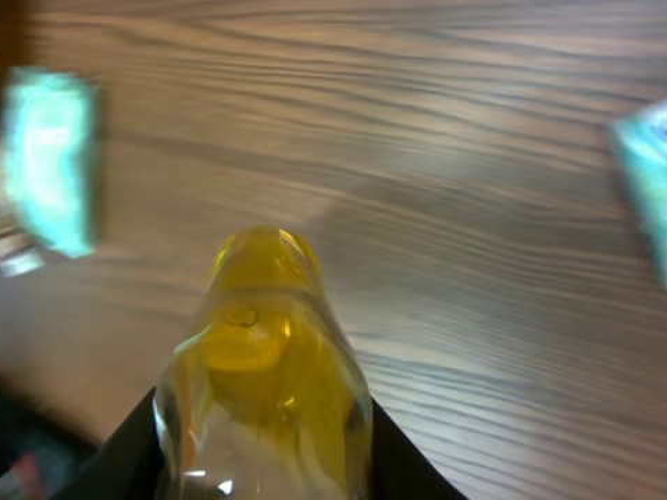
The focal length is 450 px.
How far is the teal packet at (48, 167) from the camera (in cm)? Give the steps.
Real size ≈ 13.0 cm
Edge pixels: (47, 246), (50, 72)
Apparent size = √((50 - 47)² + (246 - 72)²) = 174 px
Depth = focal length · real size / apparent size = 450 · 13.0 / 174 = 33.6 cm
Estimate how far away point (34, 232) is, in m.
0.356
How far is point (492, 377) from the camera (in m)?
0.237
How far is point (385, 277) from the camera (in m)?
0.252
